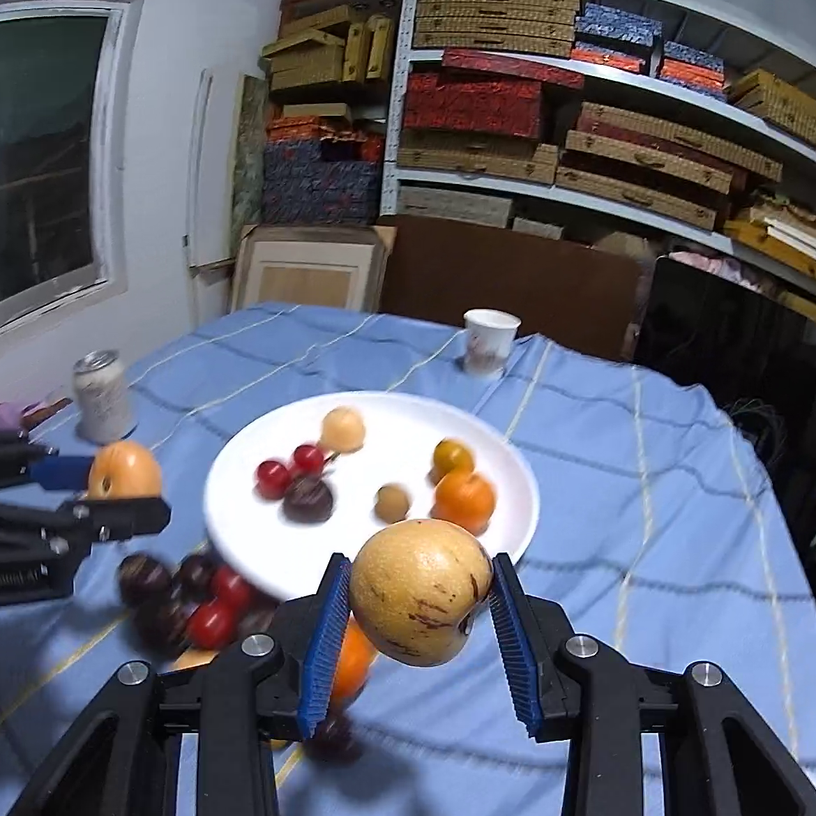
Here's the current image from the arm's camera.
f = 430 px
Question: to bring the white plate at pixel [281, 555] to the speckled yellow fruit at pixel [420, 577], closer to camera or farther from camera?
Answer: Closer.

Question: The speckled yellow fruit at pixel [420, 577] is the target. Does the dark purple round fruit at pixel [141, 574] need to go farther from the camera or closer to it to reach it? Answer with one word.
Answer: Closer.

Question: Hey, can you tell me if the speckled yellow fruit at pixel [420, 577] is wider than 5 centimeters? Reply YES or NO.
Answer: NO.

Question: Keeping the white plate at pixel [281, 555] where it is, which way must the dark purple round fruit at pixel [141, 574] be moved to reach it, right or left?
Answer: Right.

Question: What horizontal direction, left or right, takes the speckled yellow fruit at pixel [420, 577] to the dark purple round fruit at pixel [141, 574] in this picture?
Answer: Left.

